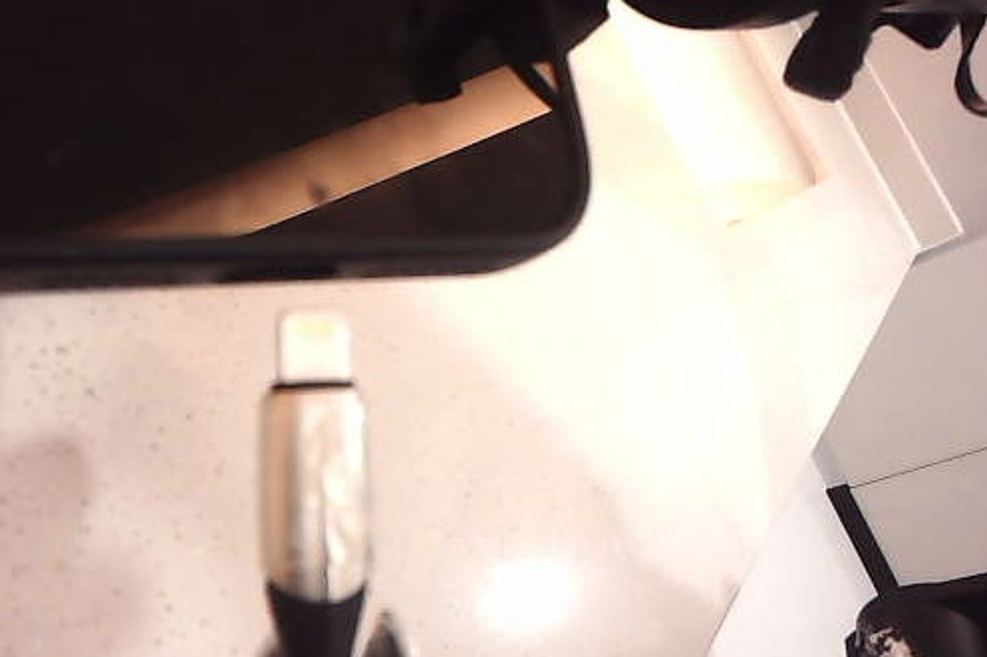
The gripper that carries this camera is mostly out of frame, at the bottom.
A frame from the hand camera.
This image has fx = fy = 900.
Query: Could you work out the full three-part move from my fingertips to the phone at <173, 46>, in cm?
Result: left 1.4 centimeters, up 5.8 centimeters and forward 1.7 centimeters
